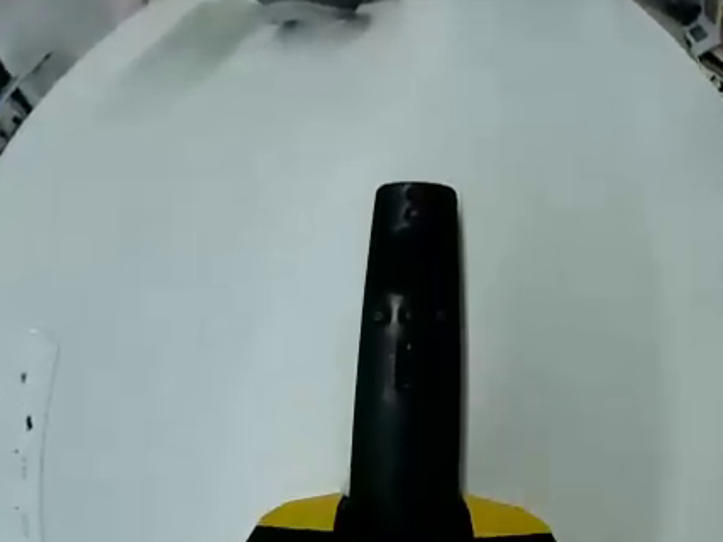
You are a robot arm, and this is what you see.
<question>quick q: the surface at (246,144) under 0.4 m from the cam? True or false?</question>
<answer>true</answer>
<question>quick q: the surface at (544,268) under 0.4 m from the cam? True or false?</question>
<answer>true</answer>
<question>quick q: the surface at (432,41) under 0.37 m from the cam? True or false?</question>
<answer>true</answer>
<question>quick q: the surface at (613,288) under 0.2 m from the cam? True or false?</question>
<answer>true</answer>
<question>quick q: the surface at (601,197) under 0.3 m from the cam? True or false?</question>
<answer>true</answer>
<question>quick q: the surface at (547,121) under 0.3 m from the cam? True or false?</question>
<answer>true</answer>
